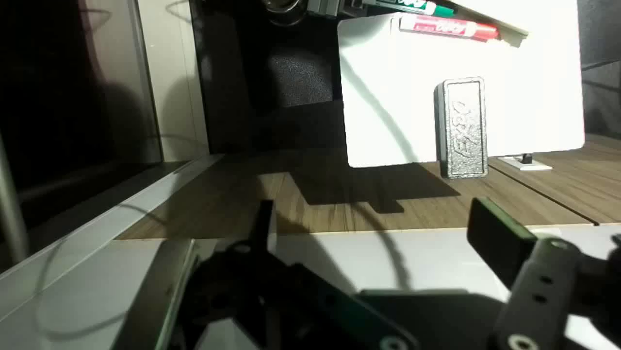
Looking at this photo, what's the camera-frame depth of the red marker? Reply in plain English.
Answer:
The picture puts the red marker at a depth of 452mm.
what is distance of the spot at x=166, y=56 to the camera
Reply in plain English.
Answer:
The picture puts the spot at x=166, y=56 at a depth of 1535mm.
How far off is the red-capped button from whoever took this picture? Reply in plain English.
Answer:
I don't see any red-capped button in this image.
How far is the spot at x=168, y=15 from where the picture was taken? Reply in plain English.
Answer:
Measured from the camera, the spot at x=168, y=15 is 1494mm away.
